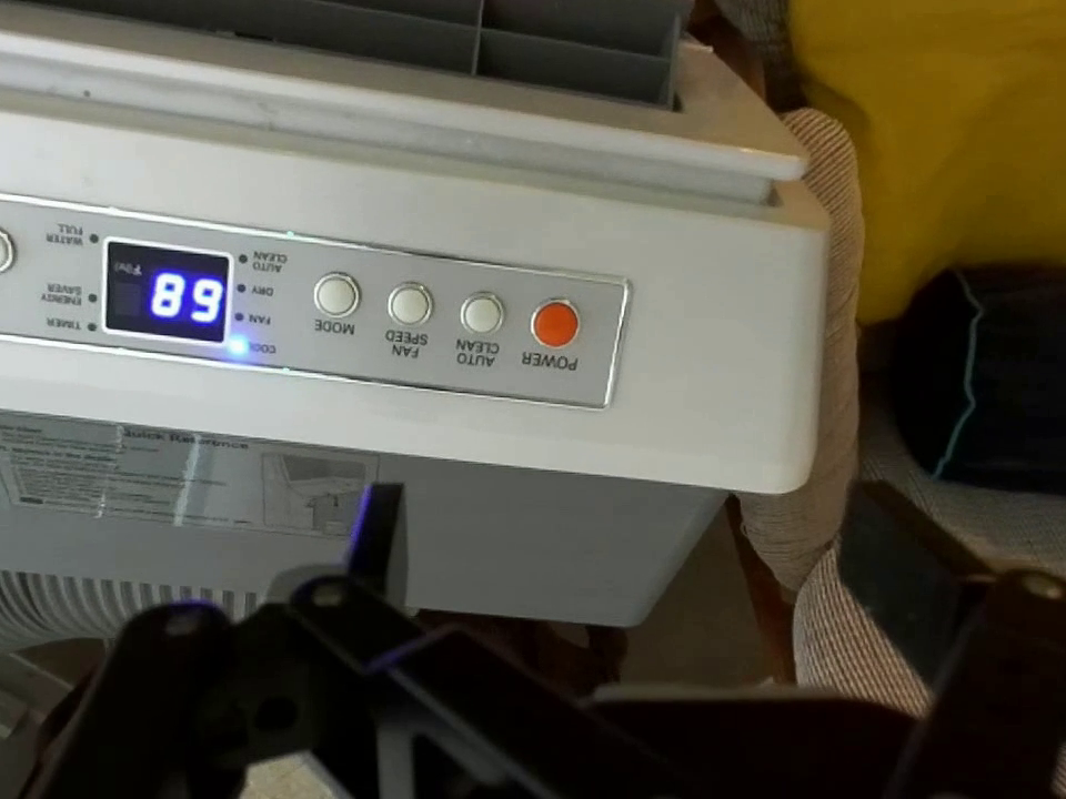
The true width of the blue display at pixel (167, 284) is 0.040 m.
